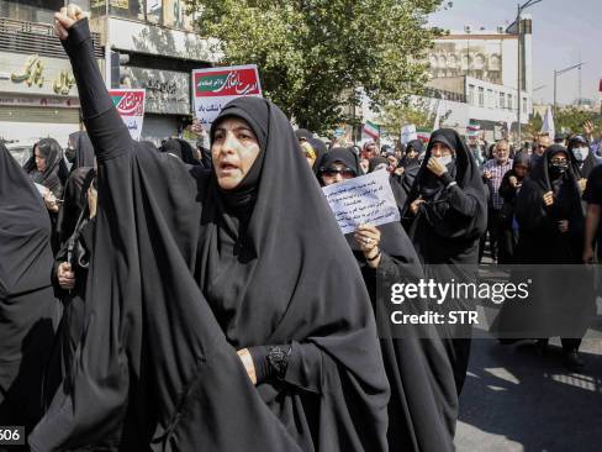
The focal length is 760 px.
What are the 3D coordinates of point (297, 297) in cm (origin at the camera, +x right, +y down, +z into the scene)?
(-1, 20, 218)

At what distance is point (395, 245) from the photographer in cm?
357

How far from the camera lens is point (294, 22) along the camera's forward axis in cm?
1947

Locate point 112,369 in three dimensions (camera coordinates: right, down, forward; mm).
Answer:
(-511, 390, 2081)

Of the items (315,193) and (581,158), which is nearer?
(315,193)

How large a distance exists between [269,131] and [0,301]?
274 centimetres

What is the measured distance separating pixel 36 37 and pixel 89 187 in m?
19.9

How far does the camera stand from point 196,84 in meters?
6.61

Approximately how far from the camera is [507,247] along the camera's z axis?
811 cm

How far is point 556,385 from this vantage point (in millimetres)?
5346

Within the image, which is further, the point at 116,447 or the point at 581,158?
the point at 581,158

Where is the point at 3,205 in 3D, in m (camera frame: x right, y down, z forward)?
(-1.73, -0.12, 4.45)

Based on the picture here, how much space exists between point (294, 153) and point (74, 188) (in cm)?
214

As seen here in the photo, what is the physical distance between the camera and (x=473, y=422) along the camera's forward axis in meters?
4.63

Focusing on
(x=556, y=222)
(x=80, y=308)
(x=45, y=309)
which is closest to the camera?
(x=80, y=308)

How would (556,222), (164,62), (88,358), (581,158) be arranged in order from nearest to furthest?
(88,358)
(556,222)
(581,158)
(164,62)

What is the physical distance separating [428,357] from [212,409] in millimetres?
1780

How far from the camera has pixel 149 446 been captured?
2172 mm

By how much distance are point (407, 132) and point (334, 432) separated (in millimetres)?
11891

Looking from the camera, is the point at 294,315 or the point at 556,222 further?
the point at 556,222

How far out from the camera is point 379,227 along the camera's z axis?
3622 millimetres

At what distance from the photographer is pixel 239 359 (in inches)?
81.7

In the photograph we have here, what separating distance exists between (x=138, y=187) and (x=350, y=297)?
688mm
